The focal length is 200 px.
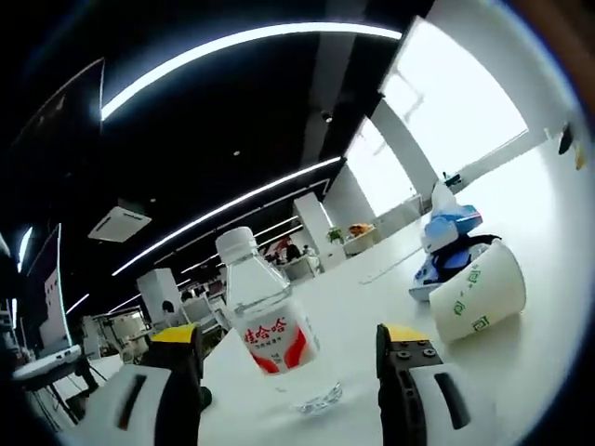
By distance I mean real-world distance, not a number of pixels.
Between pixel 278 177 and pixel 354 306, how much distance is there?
4116 millimetres

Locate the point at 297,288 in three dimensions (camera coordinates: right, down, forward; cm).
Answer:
(1.4, 26.5, 96.3)

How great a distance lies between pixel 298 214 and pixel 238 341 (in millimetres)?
5017

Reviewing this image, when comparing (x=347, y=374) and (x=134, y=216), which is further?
(x=134, y=216)

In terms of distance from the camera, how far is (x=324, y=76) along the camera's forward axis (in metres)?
2.029

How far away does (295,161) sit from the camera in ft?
12.768

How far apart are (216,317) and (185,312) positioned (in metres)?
0.461

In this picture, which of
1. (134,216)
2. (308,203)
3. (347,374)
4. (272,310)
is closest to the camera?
(272,310)

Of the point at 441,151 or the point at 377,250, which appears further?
the point at 441,151

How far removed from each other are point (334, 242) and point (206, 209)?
2.765m

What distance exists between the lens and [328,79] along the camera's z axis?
6.890 ft

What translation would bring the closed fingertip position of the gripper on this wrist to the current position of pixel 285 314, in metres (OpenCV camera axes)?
(-0.004, 0.004, 0.004)

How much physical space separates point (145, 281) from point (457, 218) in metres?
5.533

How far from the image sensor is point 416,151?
234.2 cm

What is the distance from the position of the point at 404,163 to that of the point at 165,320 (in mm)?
4509

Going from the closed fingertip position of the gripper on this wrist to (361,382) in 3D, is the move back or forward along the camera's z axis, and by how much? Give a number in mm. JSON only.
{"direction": "forward", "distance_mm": 21}

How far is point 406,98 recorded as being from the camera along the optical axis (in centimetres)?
196.2

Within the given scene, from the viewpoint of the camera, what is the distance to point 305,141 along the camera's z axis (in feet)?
11.123

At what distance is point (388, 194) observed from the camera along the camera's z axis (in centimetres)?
357.2

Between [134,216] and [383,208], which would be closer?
[134,216]

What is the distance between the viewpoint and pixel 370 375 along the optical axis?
148mm

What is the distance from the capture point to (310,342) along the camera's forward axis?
13.1 centimetres

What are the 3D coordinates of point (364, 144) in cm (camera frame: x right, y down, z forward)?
(144.0, -188.2, 356.0)

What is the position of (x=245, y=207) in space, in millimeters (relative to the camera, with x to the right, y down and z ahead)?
(-1220, -696, 4748)

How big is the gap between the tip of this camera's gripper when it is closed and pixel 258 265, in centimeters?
4.2

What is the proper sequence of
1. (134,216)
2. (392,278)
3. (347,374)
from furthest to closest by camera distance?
(134,216) > (392,278) > (347,374)

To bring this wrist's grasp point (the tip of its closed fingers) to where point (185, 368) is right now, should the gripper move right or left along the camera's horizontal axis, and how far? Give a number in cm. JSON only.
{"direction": "left", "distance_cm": 4.5}
